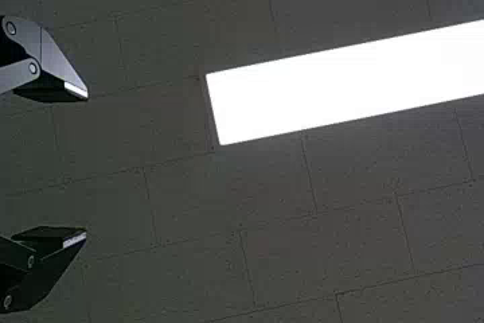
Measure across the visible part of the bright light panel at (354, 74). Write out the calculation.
Actual span: about 28.0 cm
Edge pixels: (349, 47), (363, 118)
Span in the image = sqrt((363 - 349)^2 + (118 - 47)^2) = 72 px
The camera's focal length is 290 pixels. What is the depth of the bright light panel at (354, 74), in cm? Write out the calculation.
Depth = focal length * actual span / span in the image = 290 * 28.0 / 72 = 112.8 cm
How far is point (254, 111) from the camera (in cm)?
108.4
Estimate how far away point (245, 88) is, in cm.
109.0
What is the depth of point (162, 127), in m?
1.079
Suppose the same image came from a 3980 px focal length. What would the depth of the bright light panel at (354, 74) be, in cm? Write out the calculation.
Depth = focal length * actual span / span in the image = 3980 * 28.0 / 72 = 1547.8 cm
